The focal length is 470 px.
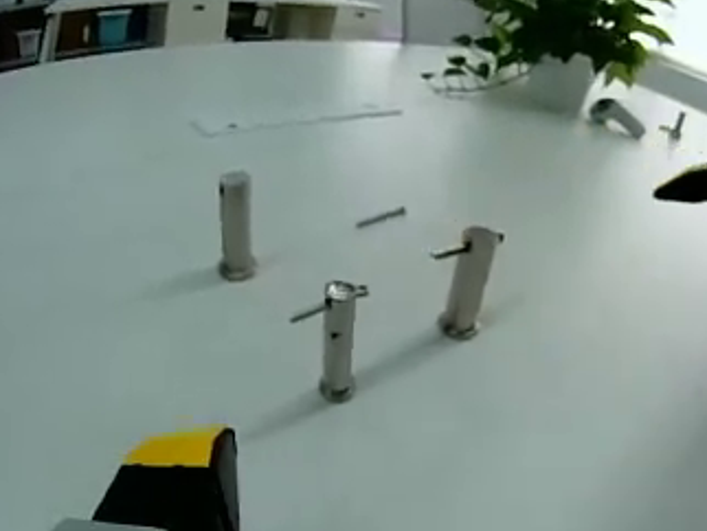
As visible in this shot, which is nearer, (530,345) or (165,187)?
(530,345)

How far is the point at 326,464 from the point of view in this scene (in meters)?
0.20

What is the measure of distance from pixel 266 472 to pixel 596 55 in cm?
84.2

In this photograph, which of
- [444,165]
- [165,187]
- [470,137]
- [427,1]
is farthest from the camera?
[427,1]

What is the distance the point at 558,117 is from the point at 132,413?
849 mm

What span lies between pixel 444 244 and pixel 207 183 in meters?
0.22

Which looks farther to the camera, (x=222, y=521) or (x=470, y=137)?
(x=470, y=137)

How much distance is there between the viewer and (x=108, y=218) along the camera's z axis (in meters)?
0.34

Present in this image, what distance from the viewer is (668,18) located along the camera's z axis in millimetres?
1844

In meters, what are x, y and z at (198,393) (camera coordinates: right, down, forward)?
(-0.080, 0.063, 0.219)

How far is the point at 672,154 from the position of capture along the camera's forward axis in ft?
2.35

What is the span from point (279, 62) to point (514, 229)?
26.31 inches

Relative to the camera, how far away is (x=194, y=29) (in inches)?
98.53

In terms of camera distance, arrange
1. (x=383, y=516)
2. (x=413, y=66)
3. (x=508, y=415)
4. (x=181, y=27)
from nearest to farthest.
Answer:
(x=383, y=516) < (x=508, y=415) < (x=413, y=66) < (x=181, y=27)

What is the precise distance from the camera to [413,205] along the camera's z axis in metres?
0.41

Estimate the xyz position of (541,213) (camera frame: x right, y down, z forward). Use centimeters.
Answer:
(18.1, -5.0, 42.3)

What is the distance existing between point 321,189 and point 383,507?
291 mm

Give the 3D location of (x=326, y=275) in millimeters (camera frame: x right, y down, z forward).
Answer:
(-18, 7, 309)

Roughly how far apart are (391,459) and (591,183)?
0.46 m

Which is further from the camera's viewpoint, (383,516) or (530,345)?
(530,345)

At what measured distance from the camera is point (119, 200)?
1.181 feet

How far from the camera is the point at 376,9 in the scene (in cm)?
311.6

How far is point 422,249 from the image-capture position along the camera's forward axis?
348 mm
